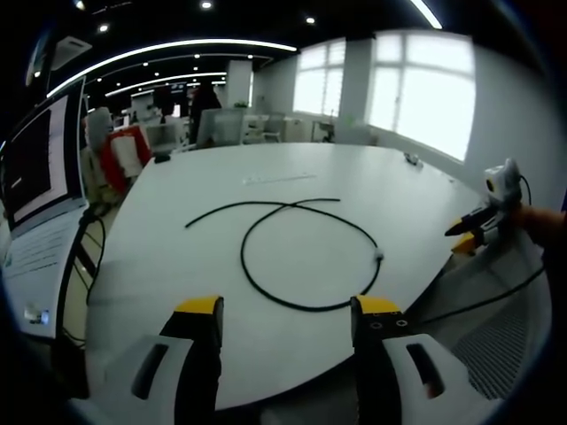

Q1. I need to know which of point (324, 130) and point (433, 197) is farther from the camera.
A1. Point (324, 130) is the more distant one.

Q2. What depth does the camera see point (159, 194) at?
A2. It's roughly 1.7 ft from the lens.

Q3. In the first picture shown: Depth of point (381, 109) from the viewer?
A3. Estimated at 7.0 ft.

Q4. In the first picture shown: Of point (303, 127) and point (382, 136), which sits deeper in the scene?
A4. Point (303, 127) is the farther one.

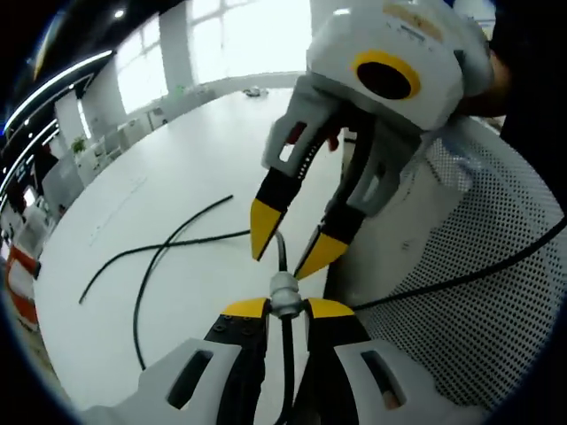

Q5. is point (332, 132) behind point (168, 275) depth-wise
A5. no

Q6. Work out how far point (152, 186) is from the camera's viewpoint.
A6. 1.4 ft from the camera.

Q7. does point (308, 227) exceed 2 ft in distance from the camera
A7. no

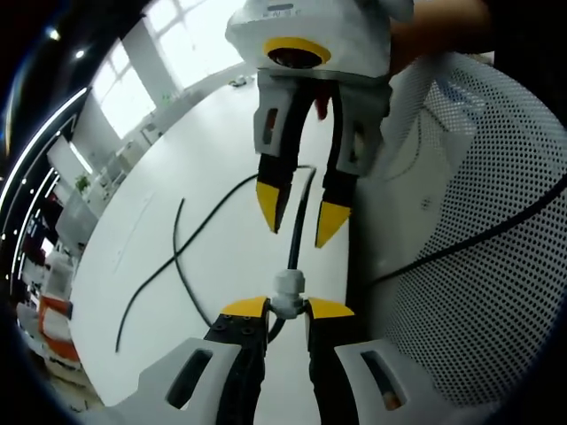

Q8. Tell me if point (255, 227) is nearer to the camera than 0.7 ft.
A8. no

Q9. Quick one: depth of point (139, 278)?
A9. Close to 1.0 ft.

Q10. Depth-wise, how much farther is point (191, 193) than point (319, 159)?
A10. Point (191, 193) is 0.2 ft farther back.

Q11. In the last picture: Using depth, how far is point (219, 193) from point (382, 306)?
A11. 1.2 ft or so.

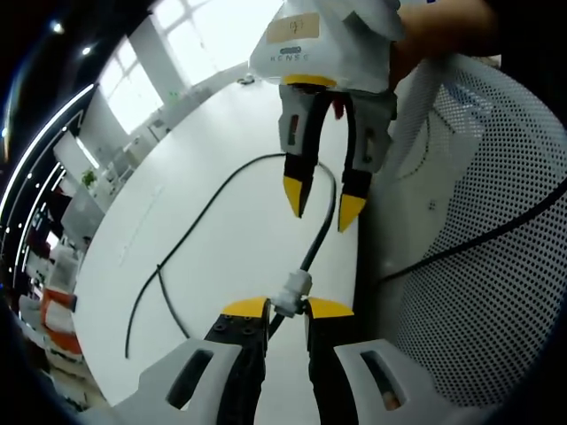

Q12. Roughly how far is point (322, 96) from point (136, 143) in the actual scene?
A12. 11.1 ft

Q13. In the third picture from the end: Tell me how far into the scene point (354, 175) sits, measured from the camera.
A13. Point (354, 175) sits about 0.3 ft away.

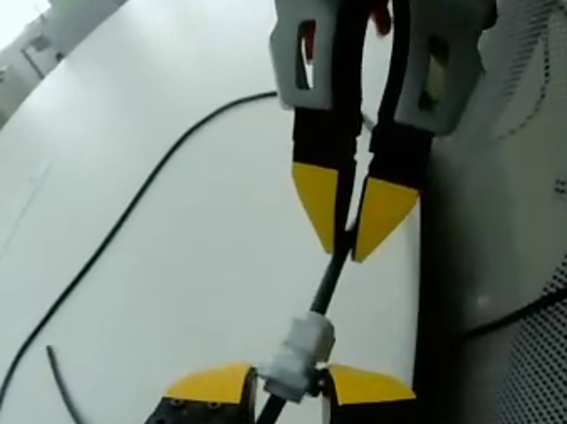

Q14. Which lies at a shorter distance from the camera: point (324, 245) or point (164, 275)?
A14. Point (324, 245) is in front.

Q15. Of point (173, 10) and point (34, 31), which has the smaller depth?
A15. Point (173, 10), I think.

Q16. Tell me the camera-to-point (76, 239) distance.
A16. Depth: 1.2 ft.

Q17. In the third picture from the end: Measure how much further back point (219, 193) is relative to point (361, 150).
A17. 0.9 ft behind.

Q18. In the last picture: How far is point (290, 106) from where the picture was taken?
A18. That's 0.4 ft.

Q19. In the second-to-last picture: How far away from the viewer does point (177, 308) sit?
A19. Its depth is about 0.8 ft.

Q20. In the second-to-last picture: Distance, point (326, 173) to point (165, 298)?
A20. My estimate is 1.2 ft.

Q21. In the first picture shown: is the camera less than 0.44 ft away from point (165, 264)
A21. no

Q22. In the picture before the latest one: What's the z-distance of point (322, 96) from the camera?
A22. Depth: 0.4 ft.

